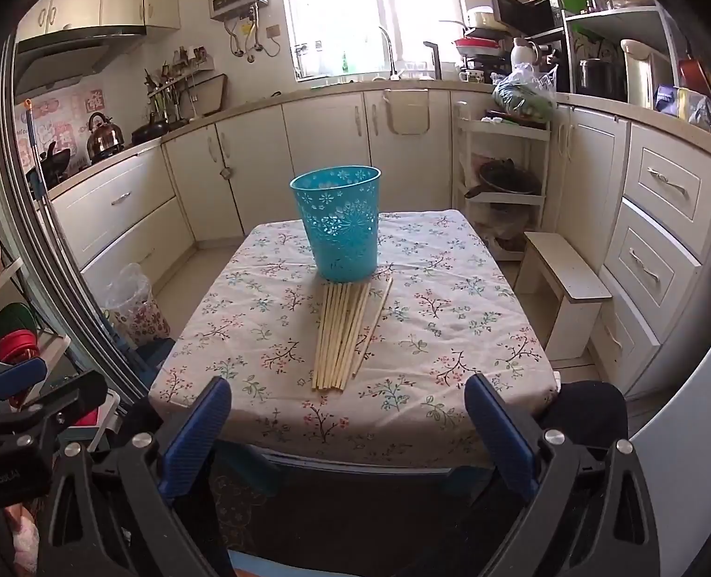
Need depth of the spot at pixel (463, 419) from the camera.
About 212mm.
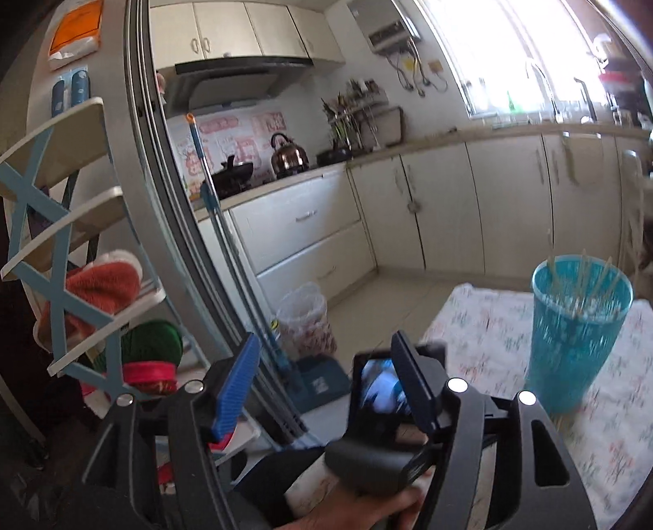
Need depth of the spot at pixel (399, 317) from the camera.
About 1104mm.
